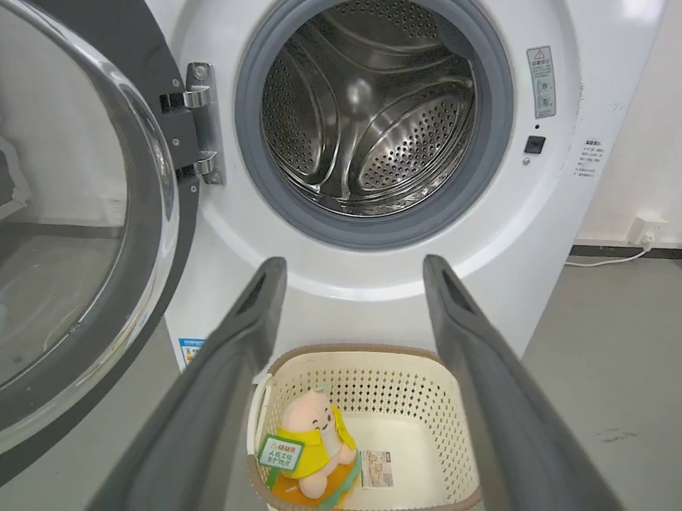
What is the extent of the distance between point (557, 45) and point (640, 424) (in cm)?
69.7

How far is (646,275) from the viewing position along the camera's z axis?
1.030 m

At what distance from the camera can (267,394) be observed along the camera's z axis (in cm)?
49.1

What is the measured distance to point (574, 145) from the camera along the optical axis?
0.403 metres

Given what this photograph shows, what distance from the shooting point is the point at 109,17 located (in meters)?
0.268

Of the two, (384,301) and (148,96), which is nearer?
(148,96)

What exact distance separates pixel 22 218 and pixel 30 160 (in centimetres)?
4.6

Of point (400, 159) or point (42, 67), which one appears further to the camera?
point (400, 159)

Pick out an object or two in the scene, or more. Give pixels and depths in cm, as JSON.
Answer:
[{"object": "door", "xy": [18, 249], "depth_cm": 26.9}]

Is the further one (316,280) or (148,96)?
(316,280)

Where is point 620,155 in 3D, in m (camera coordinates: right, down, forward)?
(0.809, -0.291, 0.929)

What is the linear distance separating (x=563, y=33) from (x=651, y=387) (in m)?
0.744

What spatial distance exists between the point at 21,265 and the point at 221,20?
29.8 cm

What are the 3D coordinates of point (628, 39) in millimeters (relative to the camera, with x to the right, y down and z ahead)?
(315, -238, 341)

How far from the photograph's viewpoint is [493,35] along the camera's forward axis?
1.182 ft

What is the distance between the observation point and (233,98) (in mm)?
405

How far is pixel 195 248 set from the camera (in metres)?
0.486

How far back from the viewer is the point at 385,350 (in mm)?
562
